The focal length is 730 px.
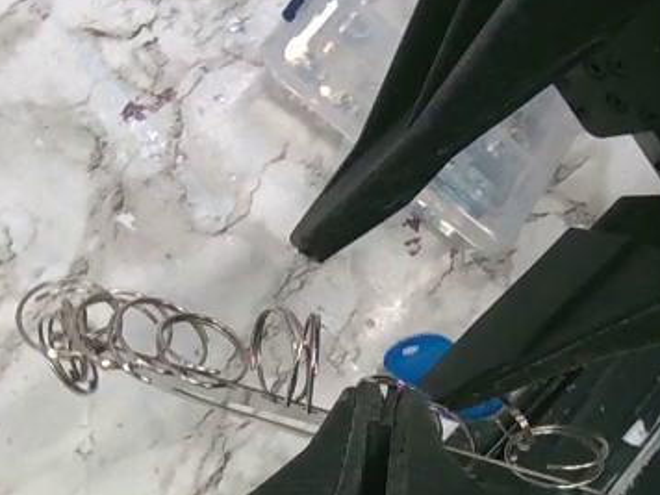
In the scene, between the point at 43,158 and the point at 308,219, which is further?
the point at 43,158

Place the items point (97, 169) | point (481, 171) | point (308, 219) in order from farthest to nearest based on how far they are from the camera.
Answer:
point (481, 171)
point (97, 169)
point (308, 219)

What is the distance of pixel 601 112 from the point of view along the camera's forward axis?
180 millimetres

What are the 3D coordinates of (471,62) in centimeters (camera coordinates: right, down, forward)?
(2.5, -3.3, 13.0)

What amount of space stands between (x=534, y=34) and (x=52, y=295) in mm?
242

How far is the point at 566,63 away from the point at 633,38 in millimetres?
38

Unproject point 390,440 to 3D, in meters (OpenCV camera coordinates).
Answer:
(0.009, 0.030, 0.110)

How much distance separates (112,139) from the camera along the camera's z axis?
32.3cm

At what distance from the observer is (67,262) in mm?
312

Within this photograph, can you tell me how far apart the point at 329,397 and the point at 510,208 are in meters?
0.14

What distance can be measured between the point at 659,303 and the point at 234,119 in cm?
23.7

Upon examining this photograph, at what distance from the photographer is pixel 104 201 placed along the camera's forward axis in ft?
1.05

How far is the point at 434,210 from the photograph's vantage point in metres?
0.36

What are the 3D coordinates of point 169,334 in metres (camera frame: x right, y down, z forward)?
(-0.068, 0.038, 0.320)

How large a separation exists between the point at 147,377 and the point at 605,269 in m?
0.21

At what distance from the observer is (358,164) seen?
164 mm

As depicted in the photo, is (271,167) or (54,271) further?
(271,167)

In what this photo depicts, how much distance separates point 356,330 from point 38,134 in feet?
0.52

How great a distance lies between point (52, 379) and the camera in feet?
1.00

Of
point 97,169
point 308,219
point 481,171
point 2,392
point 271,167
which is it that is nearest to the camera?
point 308,219

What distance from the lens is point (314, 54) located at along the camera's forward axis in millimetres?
354

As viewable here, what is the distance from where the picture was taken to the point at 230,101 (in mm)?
341

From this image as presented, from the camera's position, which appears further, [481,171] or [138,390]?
[481,171]
